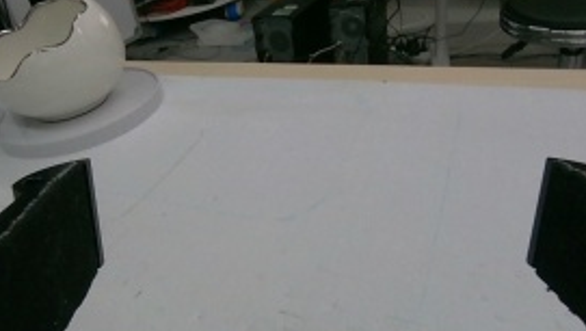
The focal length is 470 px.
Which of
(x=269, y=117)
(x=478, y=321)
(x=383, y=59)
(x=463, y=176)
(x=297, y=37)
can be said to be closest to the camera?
(x=478, y=321)

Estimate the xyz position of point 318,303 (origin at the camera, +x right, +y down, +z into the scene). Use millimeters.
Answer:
(13, 69, 238)

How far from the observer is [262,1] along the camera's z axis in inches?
127.70

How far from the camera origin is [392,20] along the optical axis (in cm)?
217.1

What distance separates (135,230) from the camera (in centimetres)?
30.5

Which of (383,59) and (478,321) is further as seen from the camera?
(383,59)

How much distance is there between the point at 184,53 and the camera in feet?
8.581

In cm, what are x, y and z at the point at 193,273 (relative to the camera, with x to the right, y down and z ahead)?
(-5.7, 6.2, 26.6)

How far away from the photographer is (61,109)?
41.7 centimetres

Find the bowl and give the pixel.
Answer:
(52, 42)

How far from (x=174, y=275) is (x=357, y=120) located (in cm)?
19.3

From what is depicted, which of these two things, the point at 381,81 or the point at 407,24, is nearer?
the point at 381,81

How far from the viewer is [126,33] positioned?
8.904ft

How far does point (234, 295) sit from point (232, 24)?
2.828 metres

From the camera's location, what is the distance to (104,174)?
37.1 cm

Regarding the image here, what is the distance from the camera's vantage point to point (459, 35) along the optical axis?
6.758 ft

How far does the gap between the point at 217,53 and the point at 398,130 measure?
230.7 centimetres

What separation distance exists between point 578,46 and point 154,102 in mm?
904
